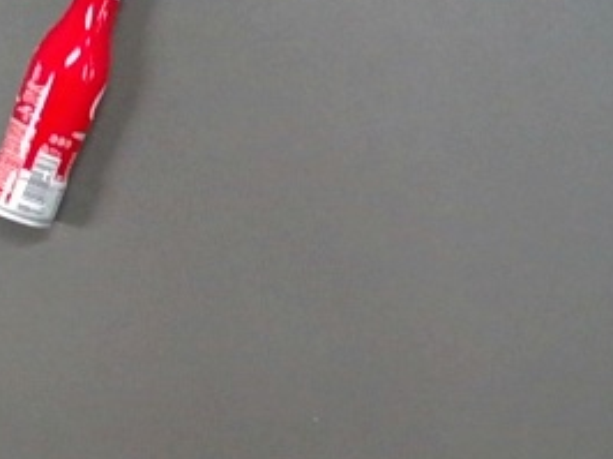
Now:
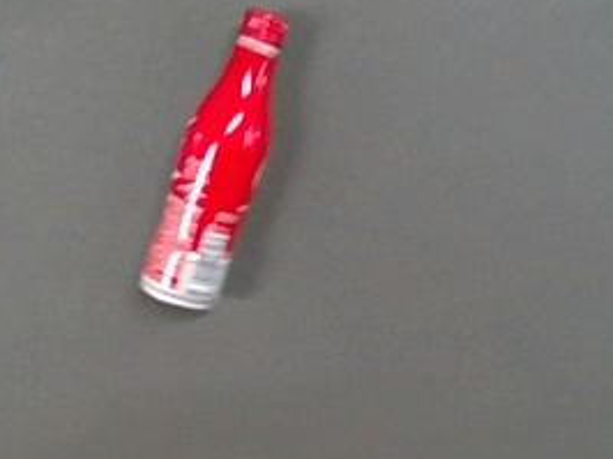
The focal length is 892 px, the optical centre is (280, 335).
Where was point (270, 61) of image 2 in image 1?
[111, 3]
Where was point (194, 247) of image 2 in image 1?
[28, 166]
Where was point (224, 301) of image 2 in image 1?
[60, 225]
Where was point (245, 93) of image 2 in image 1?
[85, 29]
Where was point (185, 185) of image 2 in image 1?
[24, 108]
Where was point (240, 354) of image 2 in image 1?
[74, 279]
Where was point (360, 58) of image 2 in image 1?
[199, 12]
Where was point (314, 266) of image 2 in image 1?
[147, 201]
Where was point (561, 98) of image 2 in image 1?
[379, 64]
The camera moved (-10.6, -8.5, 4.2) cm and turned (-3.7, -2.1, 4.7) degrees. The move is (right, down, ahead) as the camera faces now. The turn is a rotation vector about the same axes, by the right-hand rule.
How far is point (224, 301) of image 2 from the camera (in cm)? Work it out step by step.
Match in image 1: (60, 225)
Lens distortion: small
With the camera's turn undone = (60, 225) rotated by (3.7, 2.1, -4.7) degrees = (82, 184)
Disparity in x = 82 − 224 = -142 px
Pixels from centre = 82 − 280 = -198 px
Depth = (focal length × move right − pixels from centre × move ahead) / disparity = (892 × (-10.6) − (-198) × 4.2) / (-142) = (-9455.2 − (-831.6)) / (-142) = -8623.6 / (-142) = 60.7 cm
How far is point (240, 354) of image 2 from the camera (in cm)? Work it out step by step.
Match in image 1: (74, 279)
Lens distortion: small
With the camera's turn undone = (74, 279) rotated by (3.7, 2.1, -4.7) degrees = (101, 237)
Disparity in x = 101 − 240 = -139 px
Pixels from centre = 101 − 280 = -179 px
Depth = (focal length × move right − pixels from centre × move ahead) / disparity = (892 × (-10.6) − (-179) × 4.2) / (-139) = (-9455.2 − (-751.8)) / (-139) = -8703.4 / (-139) = 62.6 cm
